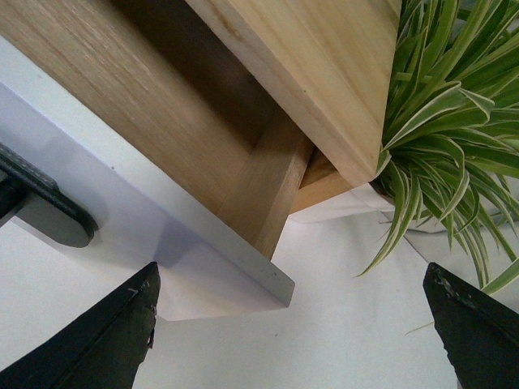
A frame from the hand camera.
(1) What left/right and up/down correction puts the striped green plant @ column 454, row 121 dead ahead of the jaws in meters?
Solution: right: 0.135, up: 0.001
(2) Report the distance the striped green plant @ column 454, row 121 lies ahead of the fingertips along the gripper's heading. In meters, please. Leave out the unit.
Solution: 0.157
